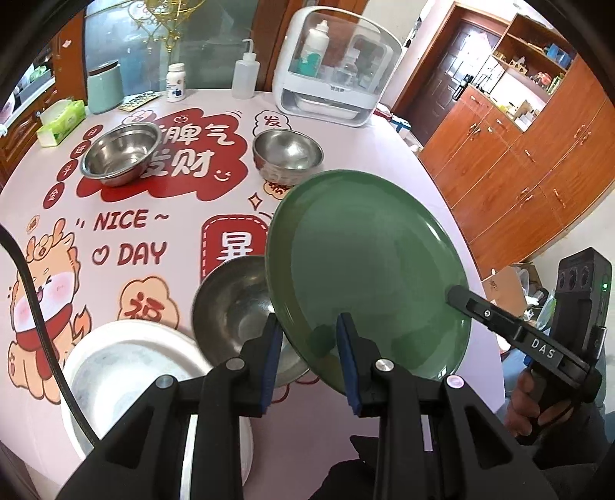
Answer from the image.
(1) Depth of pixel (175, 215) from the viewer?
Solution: 28.7cm.
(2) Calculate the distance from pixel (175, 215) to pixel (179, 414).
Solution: 28.9cm.
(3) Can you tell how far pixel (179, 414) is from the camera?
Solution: 6.0cm.
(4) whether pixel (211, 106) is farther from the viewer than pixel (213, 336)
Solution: Yes.
